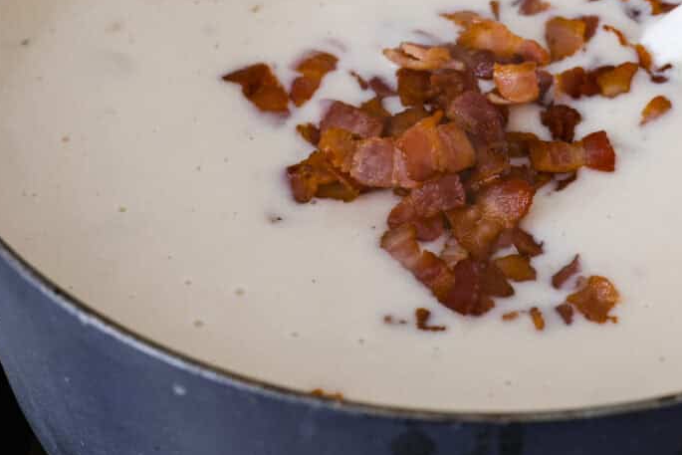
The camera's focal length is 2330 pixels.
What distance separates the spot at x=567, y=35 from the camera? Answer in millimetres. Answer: 592 millimetres
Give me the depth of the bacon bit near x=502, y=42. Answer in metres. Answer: 0.582 metres
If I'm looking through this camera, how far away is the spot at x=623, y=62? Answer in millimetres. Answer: 589 millimetres
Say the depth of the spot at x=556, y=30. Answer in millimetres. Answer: 593 millimetres
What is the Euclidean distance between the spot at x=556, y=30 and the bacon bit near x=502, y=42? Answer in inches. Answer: 0.7 inches
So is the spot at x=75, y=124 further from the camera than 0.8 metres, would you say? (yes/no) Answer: No
